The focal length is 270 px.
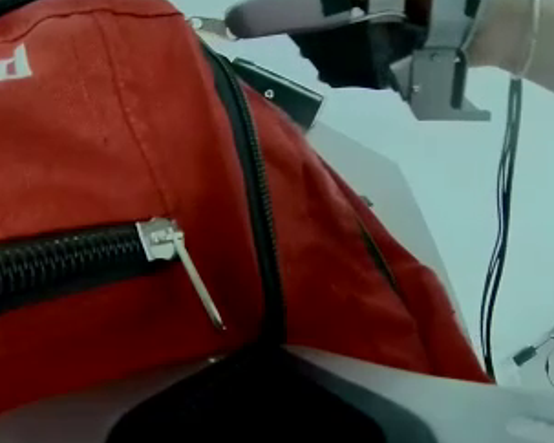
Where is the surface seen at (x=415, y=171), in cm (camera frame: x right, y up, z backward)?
(43.1, 15.3, -81.1)

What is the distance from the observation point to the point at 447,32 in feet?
0.432

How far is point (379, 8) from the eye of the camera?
0.132 metres

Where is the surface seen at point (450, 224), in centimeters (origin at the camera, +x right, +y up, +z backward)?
(56.4, -1.0, -83.1)

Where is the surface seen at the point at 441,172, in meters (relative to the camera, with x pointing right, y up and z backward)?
(0.508, 0.146, -0.790)

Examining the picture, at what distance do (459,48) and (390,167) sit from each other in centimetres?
61.3

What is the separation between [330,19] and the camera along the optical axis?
5.39 inches

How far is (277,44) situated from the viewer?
76.2cm

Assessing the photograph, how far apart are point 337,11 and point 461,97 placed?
0.343ft

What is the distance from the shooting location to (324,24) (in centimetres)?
14.0

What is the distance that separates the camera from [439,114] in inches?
6.83

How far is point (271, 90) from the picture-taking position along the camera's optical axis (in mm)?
619

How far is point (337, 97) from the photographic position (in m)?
0.787

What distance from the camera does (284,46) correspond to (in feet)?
2.492
